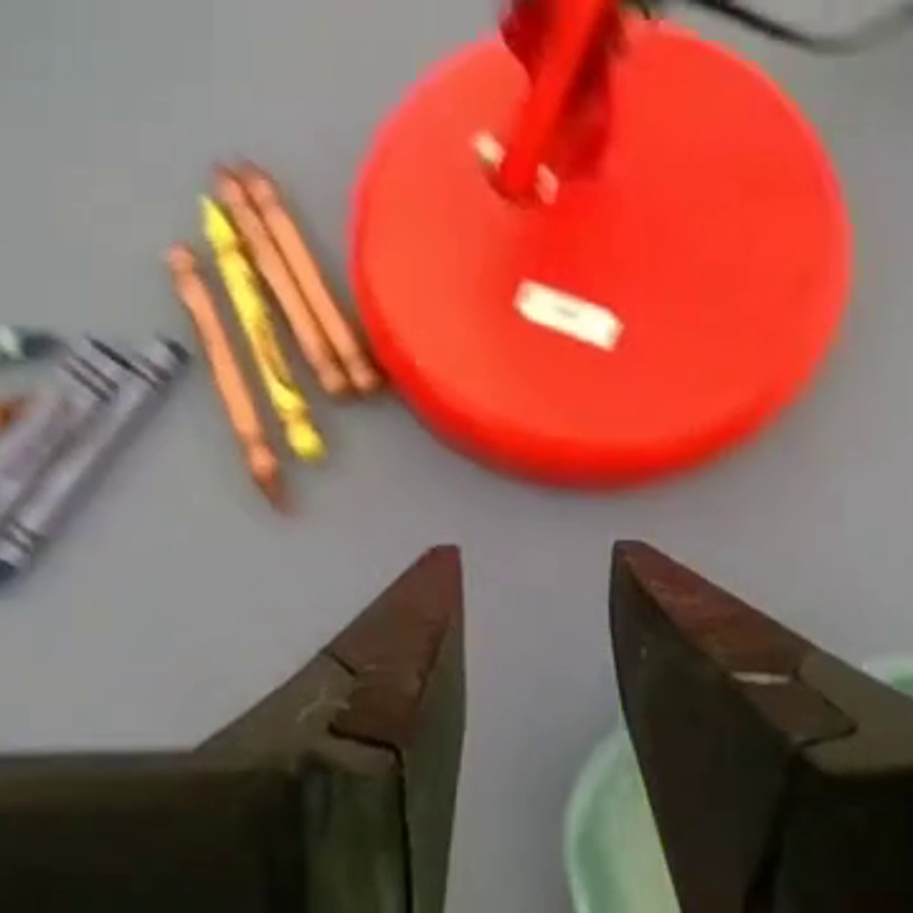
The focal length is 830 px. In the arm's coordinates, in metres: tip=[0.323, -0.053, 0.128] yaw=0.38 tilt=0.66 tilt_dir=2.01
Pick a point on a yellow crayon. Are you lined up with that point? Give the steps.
Yellow crayon: pixel (249, 308)
Spot straight below the gripper: (513, 661)
Offset right in the image ≈ -0.078 m
Offset up in the image ≈ 0.103 m
Image right, in the arm's axes = (cos(yaw), sin(yaw)) = (cos(0.38), sin(0.38)) = (0.929, 0.371)
Image up, in the arm's axes = (-sin(yaw), cos(yaw)) = (-0.371, 0.929)
Move = offset right × image right + offset up × image up = -0.078 × (0.929, 0.371) + 0.103 × (-0.371, 0.929) = (-0.111, 0.067) m
Target = tip + move = (0.323, -0.053) + (-0.111, 0.067) = (0.212, 0.014) m
Distance to move = √((-0.111)² + 0.067²) = 0.130 m
Lined up (within 0.02 m)? 0.130 ≥ 0.02, so no
